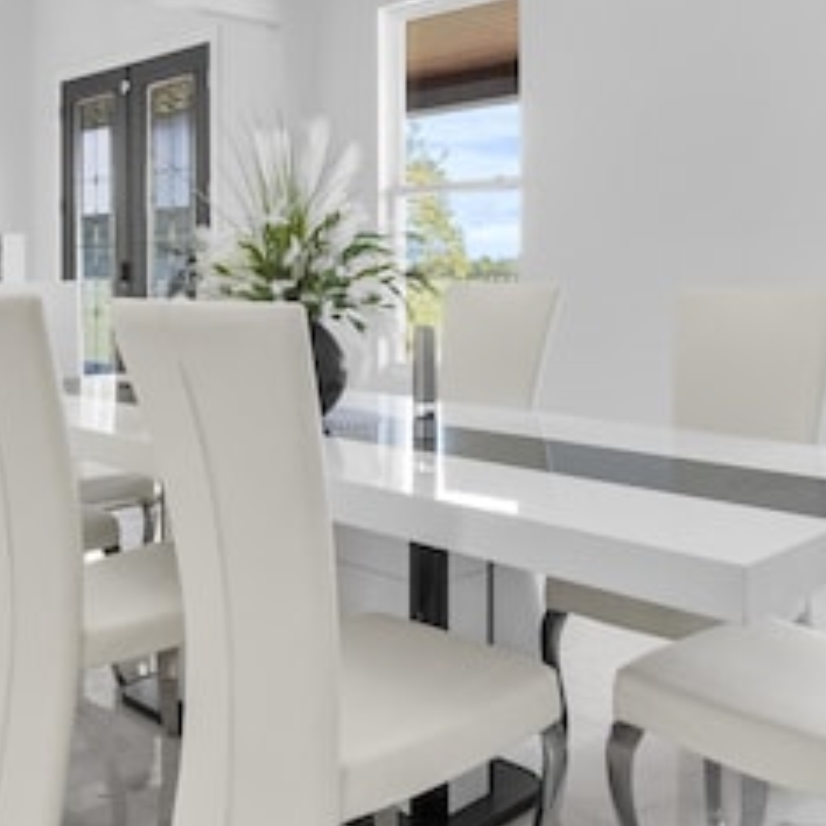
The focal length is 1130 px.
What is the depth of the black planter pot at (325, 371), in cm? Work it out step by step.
Edge pixels: (314, 314), (328, 416)
Physical span ~ 23.9 cm
Span in pixels = sqrt((328 - 314)**2 + (416 - 314)**2) = 103 px
Depth = focal length * physical span / span in pixels = 1130 * 23.9 / 103 = 262.2 cm
